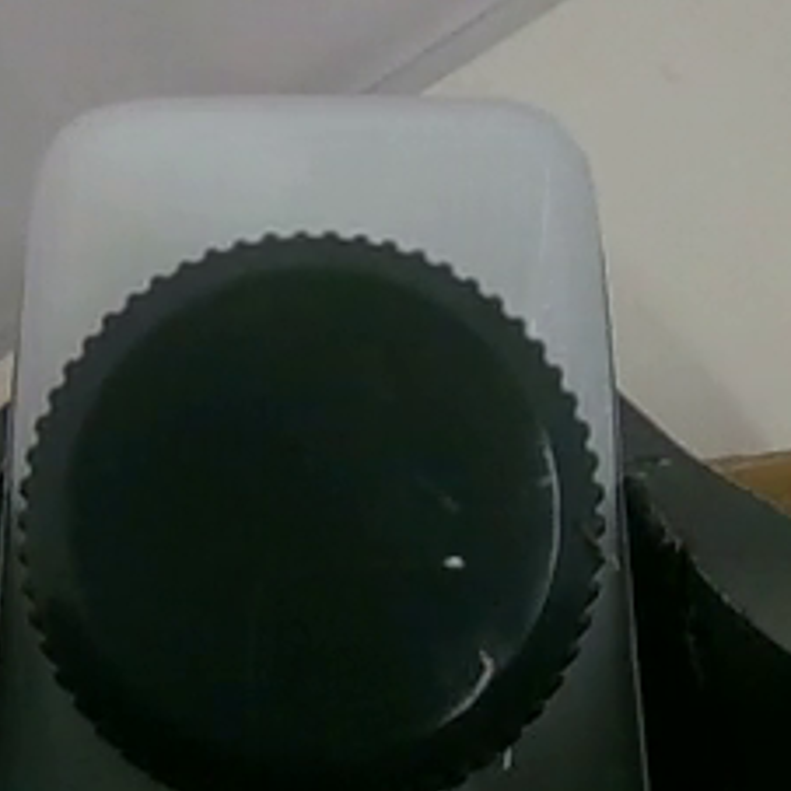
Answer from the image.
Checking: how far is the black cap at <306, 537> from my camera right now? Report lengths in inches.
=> ~3.1 inches
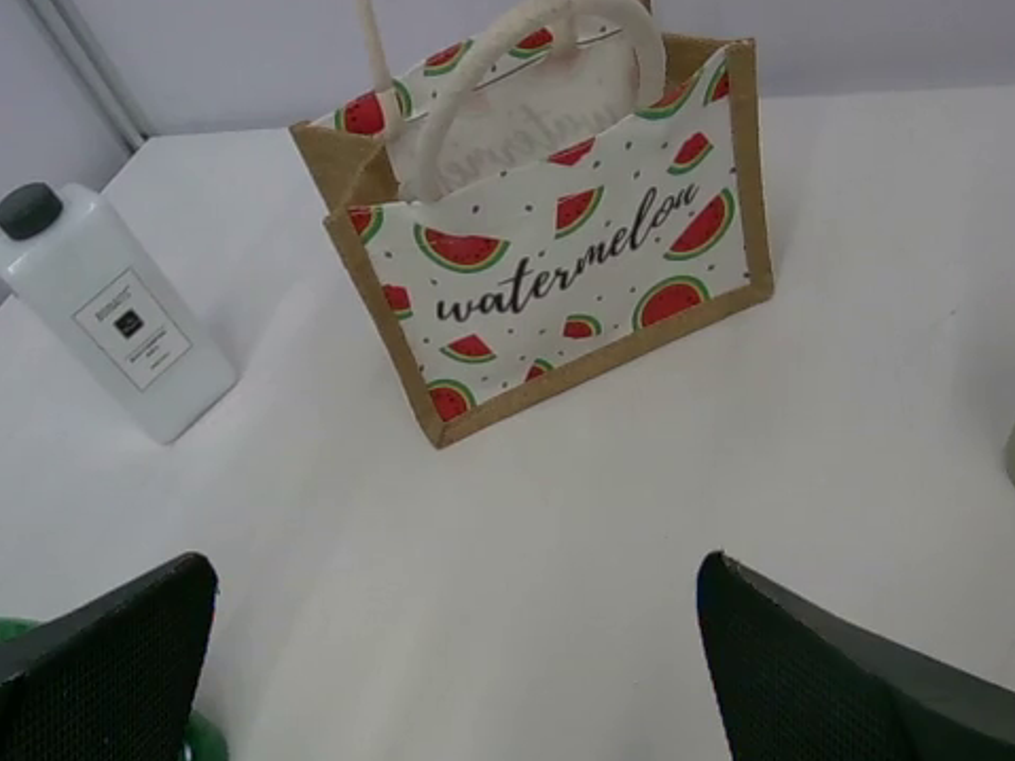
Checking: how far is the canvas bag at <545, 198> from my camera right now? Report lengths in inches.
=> ~15.3 inches
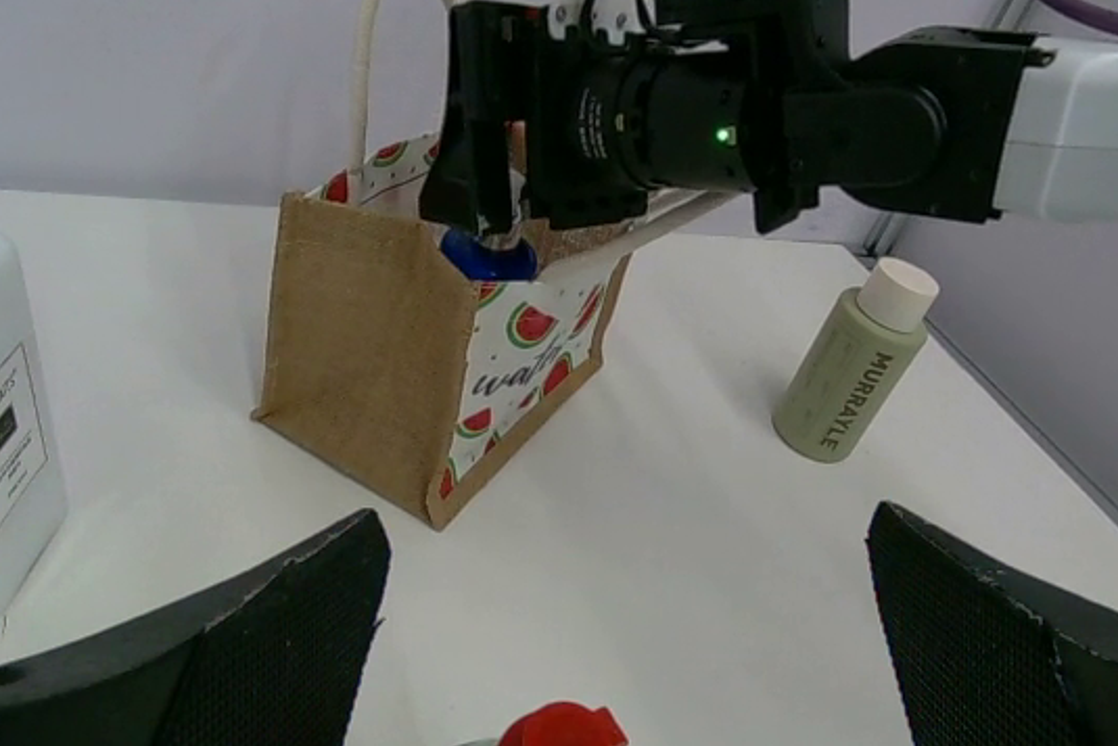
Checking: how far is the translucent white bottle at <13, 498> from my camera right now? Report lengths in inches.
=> ~13.6 inches
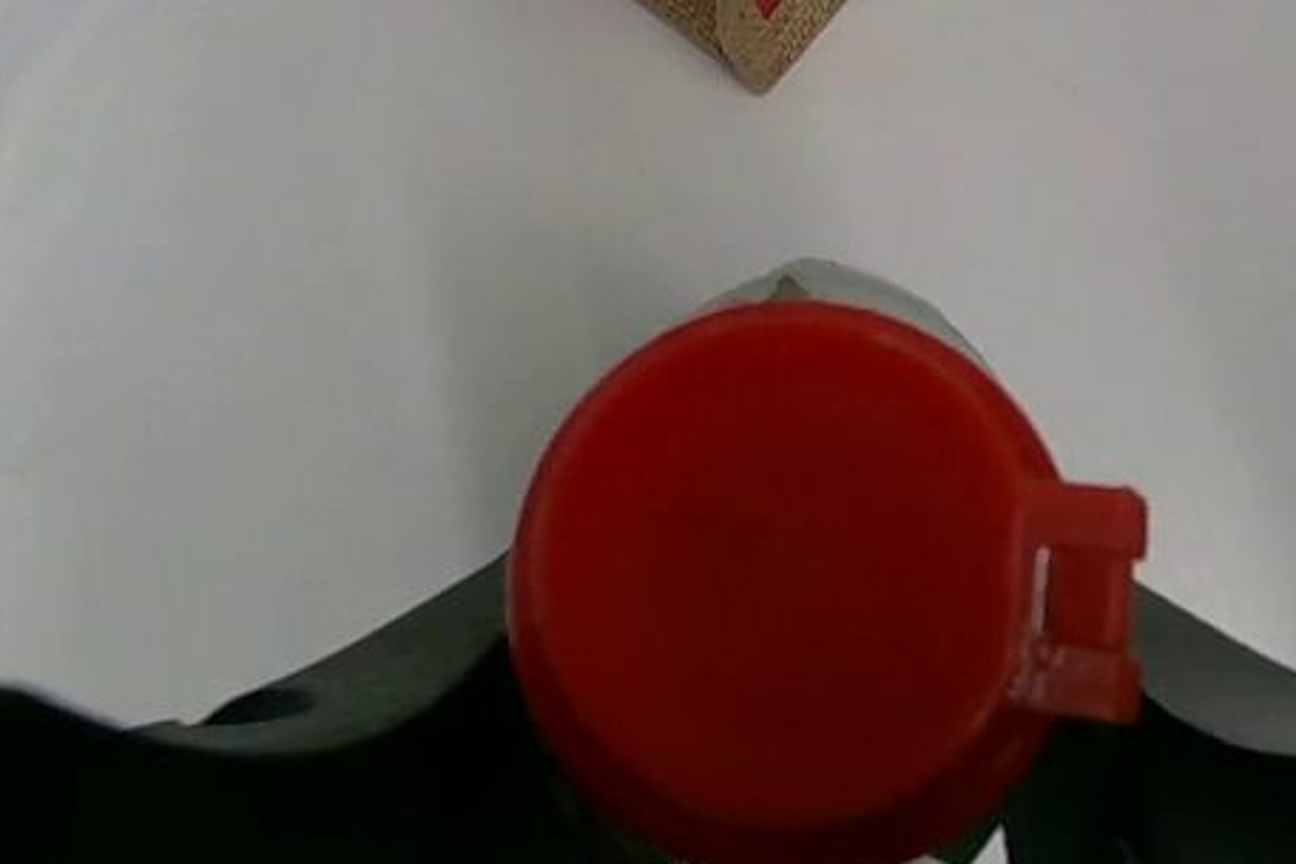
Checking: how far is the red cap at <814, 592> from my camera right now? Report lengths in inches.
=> ~2.8 inches
